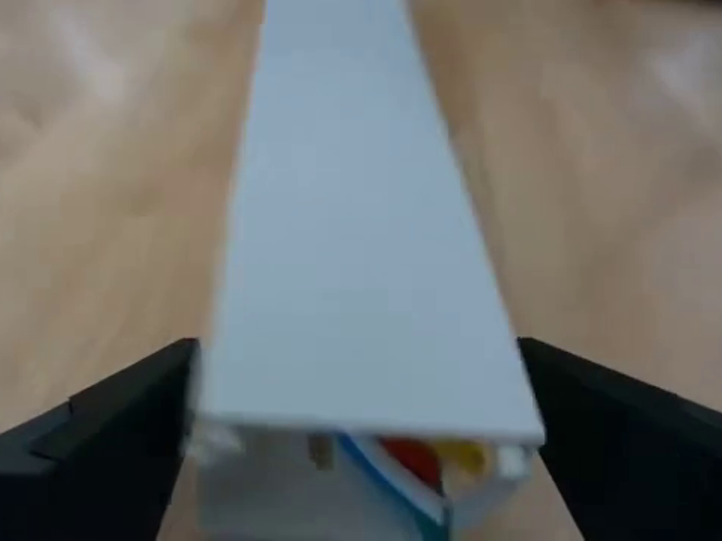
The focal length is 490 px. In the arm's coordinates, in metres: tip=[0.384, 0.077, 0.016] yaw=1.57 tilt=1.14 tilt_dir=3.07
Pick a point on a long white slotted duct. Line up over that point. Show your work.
Long white slotted duct: at (354, 254)
Going straight down, the gripper lands at: (364, 360)
Offset right in the image ≈ -0.007 m
Offset up in the image ≈ 0.005 m
Image right, in the arm's axes = (cos(yaw), sin(yaw)) = (cos(1.57), sin(1.57)) = (0.001, 1.000)
Image up, in the arm's axes = (-sin(yaw), cos(yaw)) = (-1.000, 0.001)
Move = offset right × image right + offset up × image up = -0.007 × (0.001, 1.000) + 0.005 × (-1.000, 0.001) = (-0.005, -0.007) m
New position = tip + move = (0.384, 0.077) + (-0.005, -0.007) = (0.379, 0.070) m
Length of the move = √((-0.005)² + (-0.007)²) = 0.009 m
Lined up before moving (within 0.02 m)? 0.009 < 0.02, so yes
